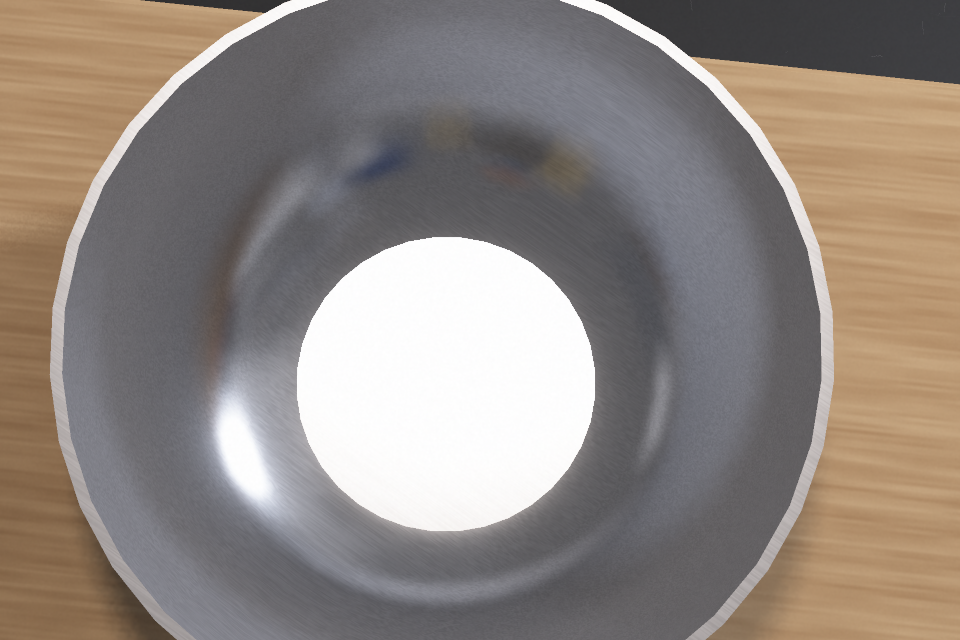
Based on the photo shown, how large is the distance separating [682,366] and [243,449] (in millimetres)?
117

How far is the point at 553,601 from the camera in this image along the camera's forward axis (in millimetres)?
607

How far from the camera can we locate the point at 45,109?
65.0 centimetres

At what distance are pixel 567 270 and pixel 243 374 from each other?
9.1 centimetres

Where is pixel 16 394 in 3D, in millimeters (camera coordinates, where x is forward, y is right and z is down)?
(635, -124, 20)

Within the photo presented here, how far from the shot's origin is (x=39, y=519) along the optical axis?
24.72 inches

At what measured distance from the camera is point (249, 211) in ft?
2.050

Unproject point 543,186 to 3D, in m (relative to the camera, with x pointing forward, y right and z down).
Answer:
(0.634, 0.017, -0.036)

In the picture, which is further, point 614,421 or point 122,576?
point 614,421

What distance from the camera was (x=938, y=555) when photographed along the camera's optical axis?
0.625 m

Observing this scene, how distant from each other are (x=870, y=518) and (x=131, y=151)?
0.215 meters

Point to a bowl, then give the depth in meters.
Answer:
(442,333), 0.633 meters

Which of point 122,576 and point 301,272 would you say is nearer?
point 122,576

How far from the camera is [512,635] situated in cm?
60.0

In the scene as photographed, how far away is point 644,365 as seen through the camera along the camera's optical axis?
2.061 ft

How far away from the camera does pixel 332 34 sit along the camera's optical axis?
1.984 feet

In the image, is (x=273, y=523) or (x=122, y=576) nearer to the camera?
(x=122, y=576)

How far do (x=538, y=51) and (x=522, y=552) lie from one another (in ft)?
0.427
